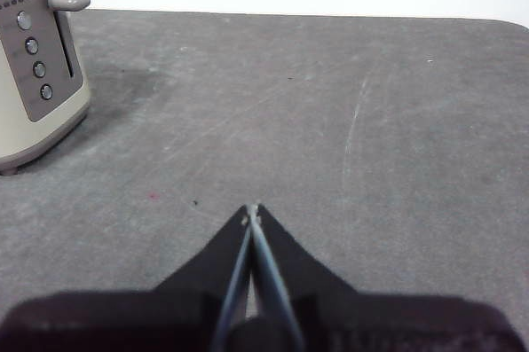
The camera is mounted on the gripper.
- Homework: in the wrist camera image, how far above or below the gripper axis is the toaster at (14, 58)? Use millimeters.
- 16 mm up
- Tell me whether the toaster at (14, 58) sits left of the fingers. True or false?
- True
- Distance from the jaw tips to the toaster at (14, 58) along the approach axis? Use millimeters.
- 210 mm
